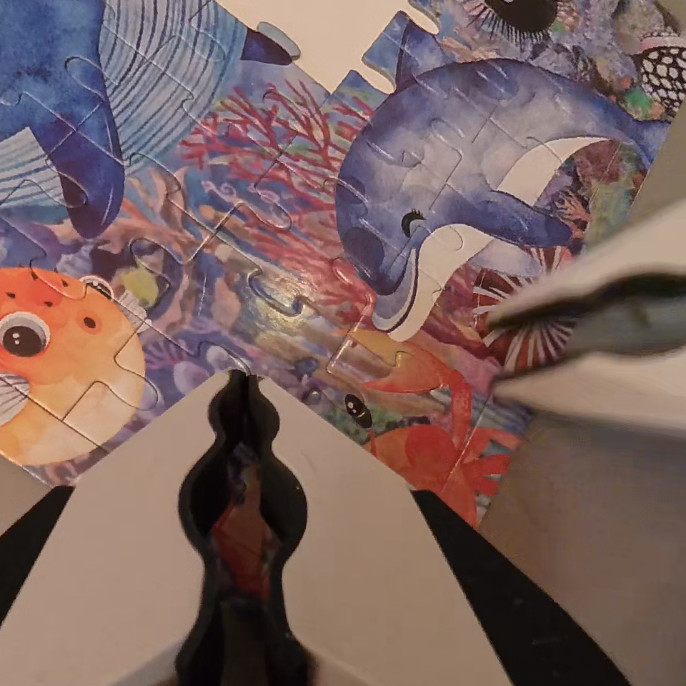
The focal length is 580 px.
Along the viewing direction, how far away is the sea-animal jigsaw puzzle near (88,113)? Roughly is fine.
167 millimeters.
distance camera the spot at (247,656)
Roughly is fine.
125 millimeters.
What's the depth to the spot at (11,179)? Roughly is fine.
149 millimeters.
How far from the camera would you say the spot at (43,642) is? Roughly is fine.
61 millimeters.
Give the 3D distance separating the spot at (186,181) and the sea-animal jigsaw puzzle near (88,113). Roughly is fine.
33 millimeters.
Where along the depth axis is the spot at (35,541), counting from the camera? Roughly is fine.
76 millimeters.
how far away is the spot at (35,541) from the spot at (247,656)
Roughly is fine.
72 millimeters.
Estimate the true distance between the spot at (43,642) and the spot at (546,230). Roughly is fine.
202 millimeters.
